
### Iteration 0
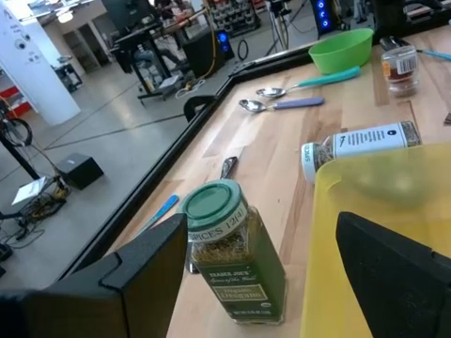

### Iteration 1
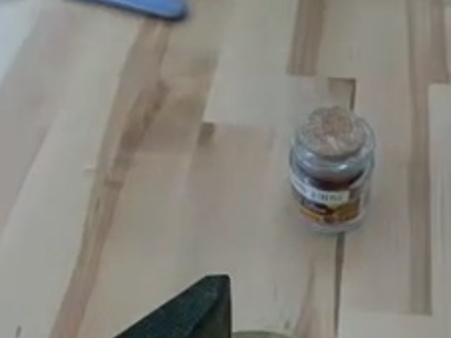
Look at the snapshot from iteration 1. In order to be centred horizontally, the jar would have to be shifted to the left.
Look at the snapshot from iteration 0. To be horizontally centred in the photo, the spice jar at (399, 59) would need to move left.
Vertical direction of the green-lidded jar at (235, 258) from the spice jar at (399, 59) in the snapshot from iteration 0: down
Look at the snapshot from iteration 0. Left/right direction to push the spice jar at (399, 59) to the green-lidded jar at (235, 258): left.
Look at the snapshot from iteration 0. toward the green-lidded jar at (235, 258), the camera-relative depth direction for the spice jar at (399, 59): closer
